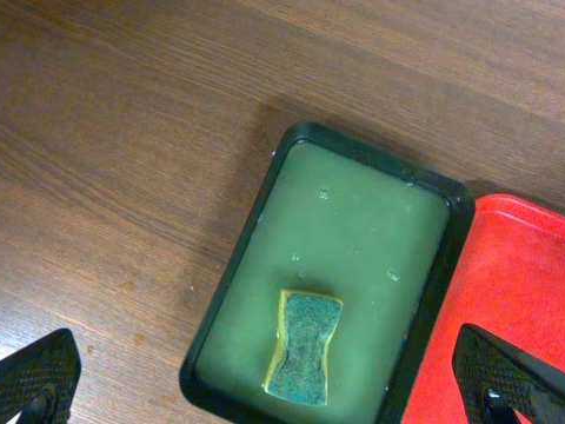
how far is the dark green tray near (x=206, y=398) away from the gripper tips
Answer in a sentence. It's 28.3 cm.
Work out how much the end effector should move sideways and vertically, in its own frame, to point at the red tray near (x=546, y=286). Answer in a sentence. Go 27.3 cm right and 15.7 cm down.
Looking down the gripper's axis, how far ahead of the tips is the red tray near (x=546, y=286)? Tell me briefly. 23.2 cm in the pointing direction.
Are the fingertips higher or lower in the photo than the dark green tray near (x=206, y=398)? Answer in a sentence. In the photo, the fingertips appear higher than the dark green tray near (x=206, y=398).
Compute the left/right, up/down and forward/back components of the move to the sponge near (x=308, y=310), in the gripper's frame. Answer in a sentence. Move the gripper 3.6 cm right, 15.6 cm down and 19.7 cm forward.
